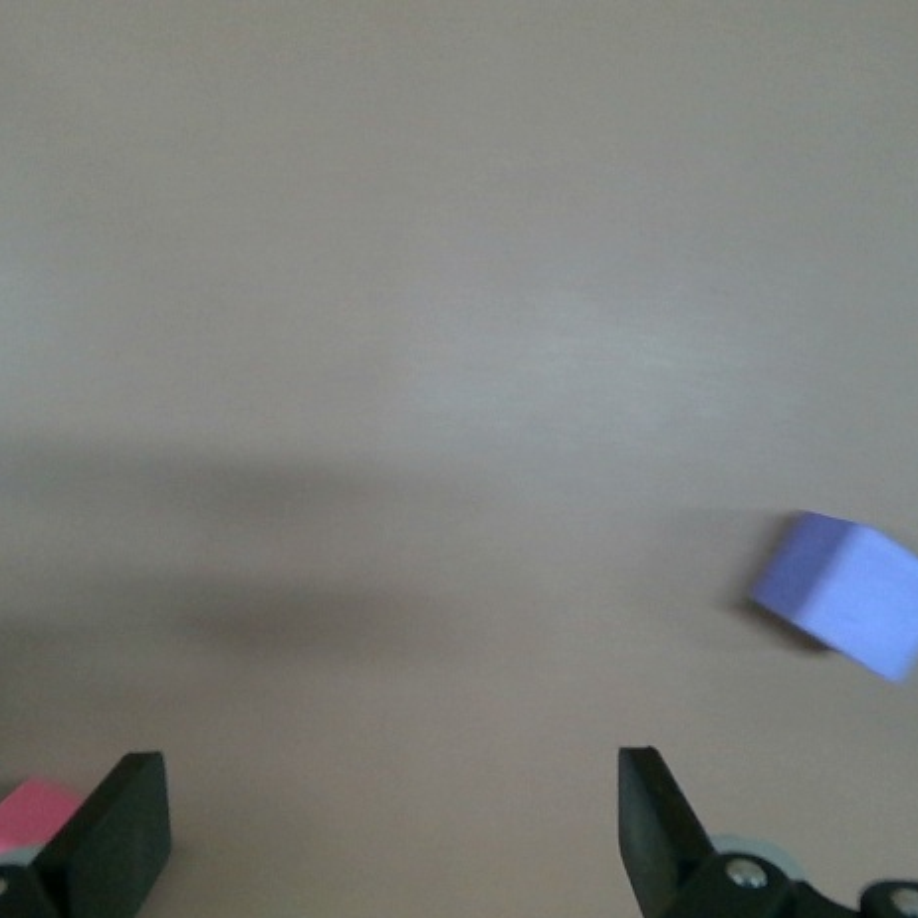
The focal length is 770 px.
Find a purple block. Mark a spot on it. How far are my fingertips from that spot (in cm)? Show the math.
Where the fingertips would meet: pixel (394, 758), depth ≈ 16.4 cm
Purple block: pixel (839, 579), depth ≈ 36.4 cm
Ahead = object depth - fingertip depth = 36.4 - 16.4 = 20.0 cm
Right of the fingertips ≈ 19.9 cm
Down from the fingertips ≈ -1.2 cm
Straight-line distance = √(ahead² + right² + down²) = √(20.0² + 19.9² + (-1.2)²) = 28.2 cm
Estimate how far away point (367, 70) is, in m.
0.40
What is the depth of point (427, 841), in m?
0.43
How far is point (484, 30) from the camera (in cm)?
40.2
